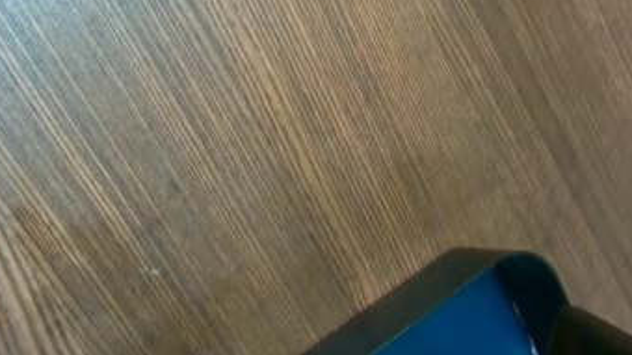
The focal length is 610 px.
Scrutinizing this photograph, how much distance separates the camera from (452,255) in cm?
31.8

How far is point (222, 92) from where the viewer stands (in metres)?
0.269

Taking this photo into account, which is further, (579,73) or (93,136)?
(579,73)

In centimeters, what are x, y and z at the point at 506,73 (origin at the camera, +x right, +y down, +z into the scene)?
(9.9, -5.5, 32.6)

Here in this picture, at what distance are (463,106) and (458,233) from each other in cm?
6.5

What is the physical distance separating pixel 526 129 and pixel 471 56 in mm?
51

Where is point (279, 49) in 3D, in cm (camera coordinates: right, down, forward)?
(-1.7, -6.0, 27.8)

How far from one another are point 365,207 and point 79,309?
5.53 inches

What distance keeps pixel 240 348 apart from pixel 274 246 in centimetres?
4.9

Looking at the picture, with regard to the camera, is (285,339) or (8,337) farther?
(285,339)

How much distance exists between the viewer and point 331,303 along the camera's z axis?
0.300 meters

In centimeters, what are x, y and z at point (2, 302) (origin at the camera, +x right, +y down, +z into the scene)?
(-13.1, 5.2, 24.3)

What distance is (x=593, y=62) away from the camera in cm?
34.7

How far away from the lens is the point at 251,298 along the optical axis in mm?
284

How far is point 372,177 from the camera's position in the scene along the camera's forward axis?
0.989ft

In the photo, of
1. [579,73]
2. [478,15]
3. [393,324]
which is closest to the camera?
[393,324]

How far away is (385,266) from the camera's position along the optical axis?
0.309m

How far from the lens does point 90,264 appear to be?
25.5 centimetres

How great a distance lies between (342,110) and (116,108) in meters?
0.107

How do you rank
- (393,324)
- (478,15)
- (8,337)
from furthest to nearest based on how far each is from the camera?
(478,15) > (393,324) > (8,337)

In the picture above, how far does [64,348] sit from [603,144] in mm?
300

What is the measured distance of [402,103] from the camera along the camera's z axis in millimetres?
304

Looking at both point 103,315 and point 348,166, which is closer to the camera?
point 103,315
